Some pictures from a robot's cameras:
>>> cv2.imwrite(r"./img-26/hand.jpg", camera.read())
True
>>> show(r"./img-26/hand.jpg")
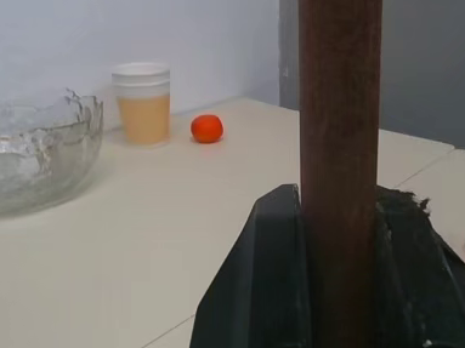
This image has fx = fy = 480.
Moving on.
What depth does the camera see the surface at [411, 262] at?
6.7cm from the camera.
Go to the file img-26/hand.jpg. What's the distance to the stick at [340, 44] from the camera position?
Looks like 6.5cm.
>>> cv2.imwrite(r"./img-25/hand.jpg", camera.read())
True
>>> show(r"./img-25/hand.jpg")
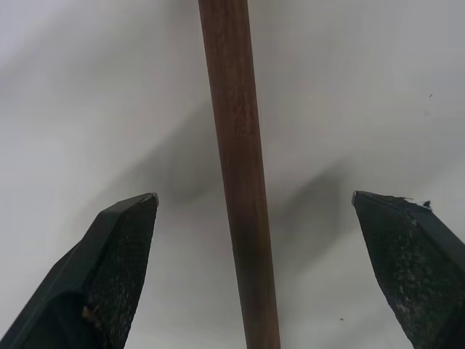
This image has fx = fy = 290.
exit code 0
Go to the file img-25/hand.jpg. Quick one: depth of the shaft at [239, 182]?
The depth is 9.1cm.
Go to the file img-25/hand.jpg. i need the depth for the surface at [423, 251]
Roughly 6.5cm from the viewpoint.
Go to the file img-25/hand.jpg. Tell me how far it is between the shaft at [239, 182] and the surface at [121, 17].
Looks like 7.6cm.
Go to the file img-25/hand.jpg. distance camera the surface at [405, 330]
Approximately 7.2cm.
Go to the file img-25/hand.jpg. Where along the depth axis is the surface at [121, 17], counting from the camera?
The depth is 10.6cm.
